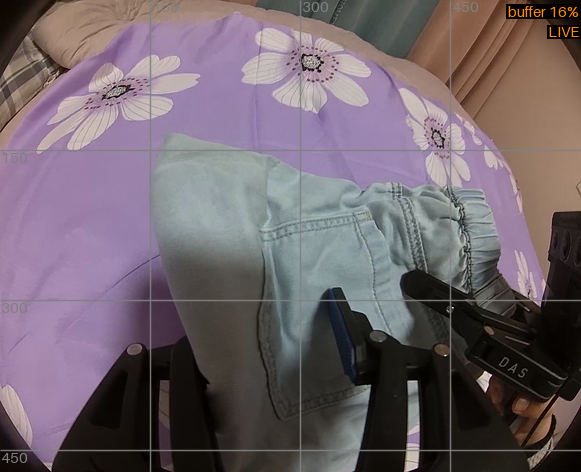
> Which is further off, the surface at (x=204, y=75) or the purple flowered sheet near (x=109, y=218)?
The surface at (x=204, y=75).
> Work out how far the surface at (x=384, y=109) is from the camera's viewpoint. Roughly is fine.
302 millimetres.
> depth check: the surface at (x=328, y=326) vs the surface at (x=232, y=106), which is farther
The surface at (x=232, y=106).
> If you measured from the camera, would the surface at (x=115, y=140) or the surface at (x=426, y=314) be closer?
The surface at (x=426, y=314).
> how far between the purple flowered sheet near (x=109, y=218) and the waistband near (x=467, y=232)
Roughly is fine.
250 millimetres.
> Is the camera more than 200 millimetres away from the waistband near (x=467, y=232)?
No.
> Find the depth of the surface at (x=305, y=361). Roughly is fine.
97 millimetres.
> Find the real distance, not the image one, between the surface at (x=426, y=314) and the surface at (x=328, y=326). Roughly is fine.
73 millimetres.
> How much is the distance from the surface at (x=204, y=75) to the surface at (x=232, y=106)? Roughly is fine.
112 millimetres.
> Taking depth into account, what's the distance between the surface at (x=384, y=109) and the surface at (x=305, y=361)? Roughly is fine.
372 millimetres.
